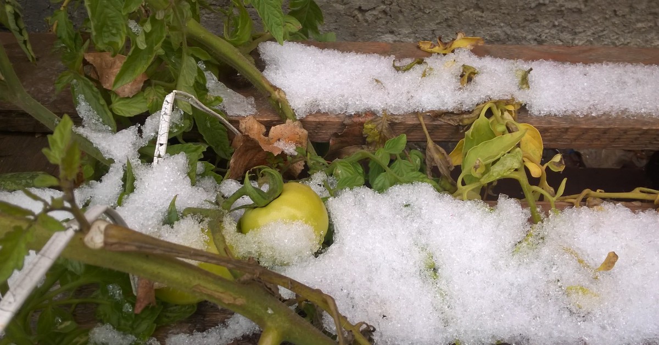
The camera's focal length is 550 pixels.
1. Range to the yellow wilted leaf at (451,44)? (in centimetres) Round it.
52 centimetres from the camera.
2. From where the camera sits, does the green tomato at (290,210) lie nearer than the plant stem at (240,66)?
yes
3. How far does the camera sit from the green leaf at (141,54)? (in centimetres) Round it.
Roughly 40 centimetres from the viewpoint.
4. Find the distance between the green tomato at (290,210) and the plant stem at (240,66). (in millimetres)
It's about 149 millimetres.
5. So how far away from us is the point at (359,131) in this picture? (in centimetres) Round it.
Maybe 47 centimetres.
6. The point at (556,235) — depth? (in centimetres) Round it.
The depth is 43 centimetres.
